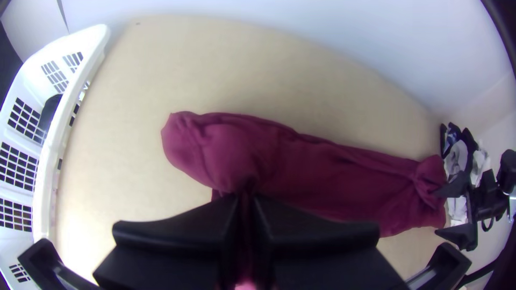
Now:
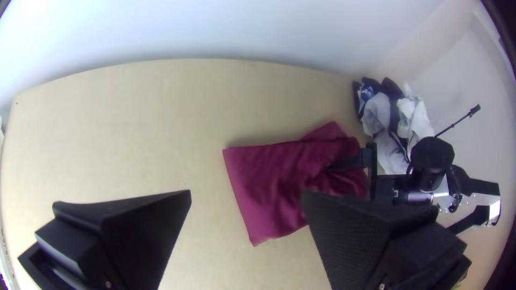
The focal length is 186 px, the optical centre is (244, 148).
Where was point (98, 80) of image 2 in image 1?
[267, 40]
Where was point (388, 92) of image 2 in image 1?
[466, 141]
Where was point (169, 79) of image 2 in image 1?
[338, 71]
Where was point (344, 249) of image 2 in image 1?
on the gripper
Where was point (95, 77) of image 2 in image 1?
[263, 36]
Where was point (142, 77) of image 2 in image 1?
[314, 58]
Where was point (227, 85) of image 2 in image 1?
[376, 95]
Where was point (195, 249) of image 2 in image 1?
hidden
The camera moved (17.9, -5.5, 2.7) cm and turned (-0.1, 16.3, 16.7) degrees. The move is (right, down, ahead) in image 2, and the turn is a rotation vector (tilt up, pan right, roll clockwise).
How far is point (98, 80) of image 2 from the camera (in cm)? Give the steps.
In image 1: (267, 40)
Lens distortion: too large to triangulate
Depth ≈ 24.9 cm
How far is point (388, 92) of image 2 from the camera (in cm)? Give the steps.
In image 1: (466, 141)
Lens distortion: too large to triangulate
Depth ≈ 46.6 cm
